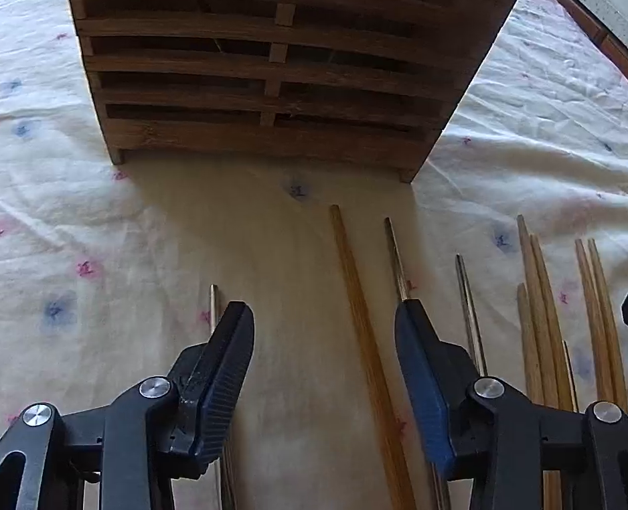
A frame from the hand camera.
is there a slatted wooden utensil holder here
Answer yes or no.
yes
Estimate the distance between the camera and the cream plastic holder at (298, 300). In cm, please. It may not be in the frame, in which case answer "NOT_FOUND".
NOT_FOUND
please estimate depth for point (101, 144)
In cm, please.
Somewhere near 16.5 cm.
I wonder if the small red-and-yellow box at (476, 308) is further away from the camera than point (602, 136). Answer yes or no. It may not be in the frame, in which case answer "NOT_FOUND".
NOT_FOUND
